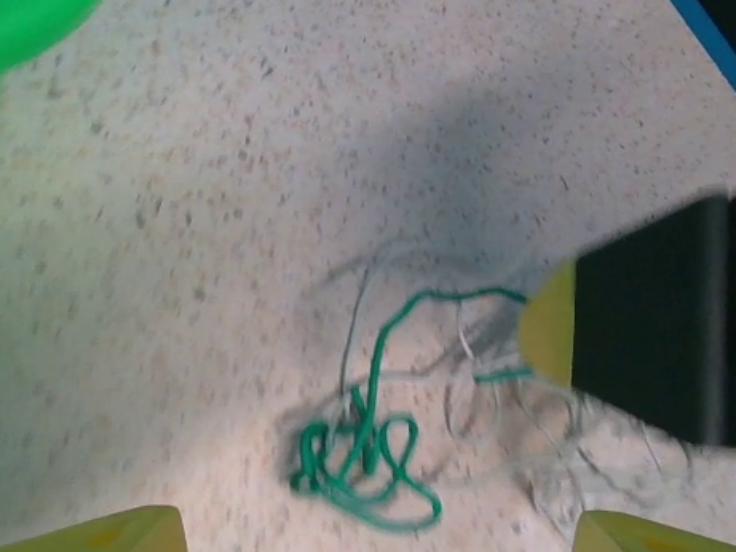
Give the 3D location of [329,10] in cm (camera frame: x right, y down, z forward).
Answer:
(-1.7, -11.8, 28.4)

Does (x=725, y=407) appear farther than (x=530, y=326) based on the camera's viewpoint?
No

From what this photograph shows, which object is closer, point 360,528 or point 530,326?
point 530,326

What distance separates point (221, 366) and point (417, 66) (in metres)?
0.17

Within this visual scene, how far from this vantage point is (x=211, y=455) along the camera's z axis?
0.625 feet

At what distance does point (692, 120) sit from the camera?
0.39 meters

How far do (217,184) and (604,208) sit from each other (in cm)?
19.6

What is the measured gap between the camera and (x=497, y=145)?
0.982 ft

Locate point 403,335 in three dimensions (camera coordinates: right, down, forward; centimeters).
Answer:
(1.3, 2.3, 23.7)

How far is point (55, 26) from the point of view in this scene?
0.389 ft

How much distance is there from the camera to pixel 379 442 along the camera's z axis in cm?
21.1

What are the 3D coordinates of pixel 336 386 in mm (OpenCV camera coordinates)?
(-11, 39, 217)

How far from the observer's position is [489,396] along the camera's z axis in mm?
243

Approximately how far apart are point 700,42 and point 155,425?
1.397 ft

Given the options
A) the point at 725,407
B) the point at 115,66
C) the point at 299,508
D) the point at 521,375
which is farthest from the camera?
the point at 521,375

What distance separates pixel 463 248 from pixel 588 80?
6.04 inches

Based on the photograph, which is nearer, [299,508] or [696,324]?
[696,324]

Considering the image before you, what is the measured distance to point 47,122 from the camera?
0.21 m

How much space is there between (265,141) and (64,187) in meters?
0.07

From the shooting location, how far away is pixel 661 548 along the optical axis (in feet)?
0.24

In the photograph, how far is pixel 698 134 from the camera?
0.38 meters

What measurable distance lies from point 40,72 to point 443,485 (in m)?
0.20

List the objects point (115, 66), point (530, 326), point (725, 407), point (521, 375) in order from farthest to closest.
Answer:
1. point (521, 375)
2. point (115, 66)
3. point (530, 326)
4. point (725, 407)
